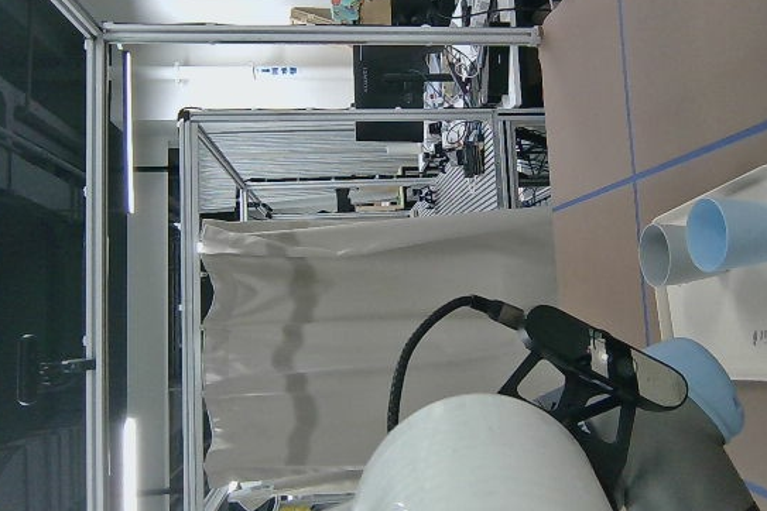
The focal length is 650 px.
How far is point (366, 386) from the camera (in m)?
1.853
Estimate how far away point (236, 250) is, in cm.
184.8
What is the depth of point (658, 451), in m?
0.440
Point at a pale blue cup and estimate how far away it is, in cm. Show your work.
Position in the image: (732, 232)
Edges: (740, 199), (740, 266)
Size in the image = 266 - 199 = 67 px
True size ≈ 6.8 cm
Depth = focal length × true size / size in the image = 650 × 6.8 / 67 = 66.0 cm
